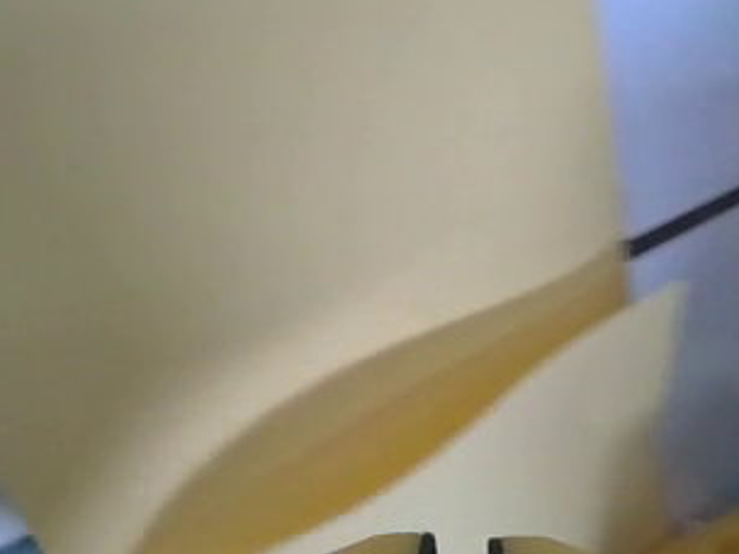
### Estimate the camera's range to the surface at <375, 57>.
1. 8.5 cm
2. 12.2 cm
2

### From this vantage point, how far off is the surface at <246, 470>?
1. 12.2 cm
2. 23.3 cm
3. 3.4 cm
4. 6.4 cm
1

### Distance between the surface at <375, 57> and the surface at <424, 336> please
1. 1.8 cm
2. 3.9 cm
2

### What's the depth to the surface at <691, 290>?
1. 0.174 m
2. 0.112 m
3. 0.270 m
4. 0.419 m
1

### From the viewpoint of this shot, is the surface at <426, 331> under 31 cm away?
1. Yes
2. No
1

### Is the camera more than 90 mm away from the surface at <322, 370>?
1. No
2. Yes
2

